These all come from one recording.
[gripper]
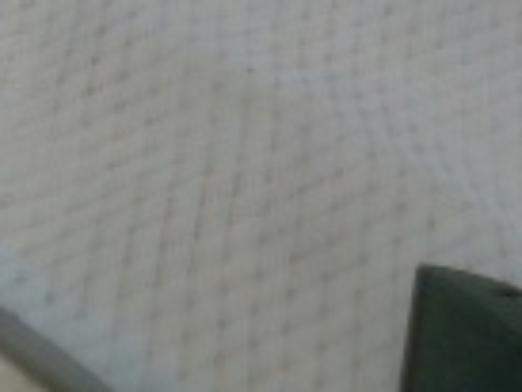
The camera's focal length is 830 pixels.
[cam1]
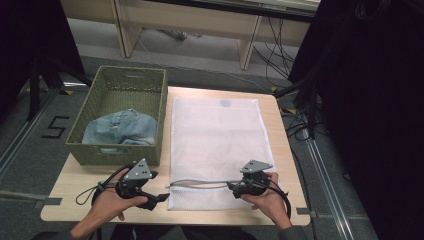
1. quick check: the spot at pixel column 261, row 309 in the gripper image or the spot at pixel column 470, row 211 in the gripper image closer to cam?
spot at pixel column 261, row 309 in the gripper image
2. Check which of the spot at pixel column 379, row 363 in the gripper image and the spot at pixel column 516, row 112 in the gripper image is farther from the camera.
spot at pixel column 516, row 112 in the gripper image
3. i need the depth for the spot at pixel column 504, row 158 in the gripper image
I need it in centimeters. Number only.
18.9
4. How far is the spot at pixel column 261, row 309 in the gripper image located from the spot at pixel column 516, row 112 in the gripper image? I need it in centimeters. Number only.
8.0
